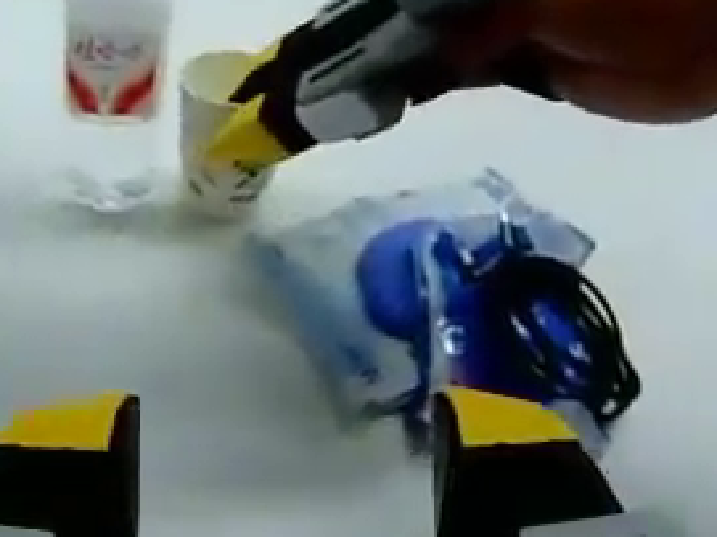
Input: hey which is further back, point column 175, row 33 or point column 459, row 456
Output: I'd go with point column 175, row 33.
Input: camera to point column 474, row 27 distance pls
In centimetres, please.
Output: About 18.0cm.
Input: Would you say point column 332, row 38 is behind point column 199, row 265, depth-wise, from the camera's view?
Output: no
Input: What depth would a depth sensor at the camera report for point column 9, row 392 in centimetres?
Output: Around 20.0cm.
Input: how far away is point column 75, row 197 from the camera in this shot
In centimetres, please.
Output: Roughly 29.5cm from the viewpoint.
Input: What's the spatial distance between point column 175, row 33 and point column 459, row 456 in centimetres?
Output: The distance is about 53.2cm.
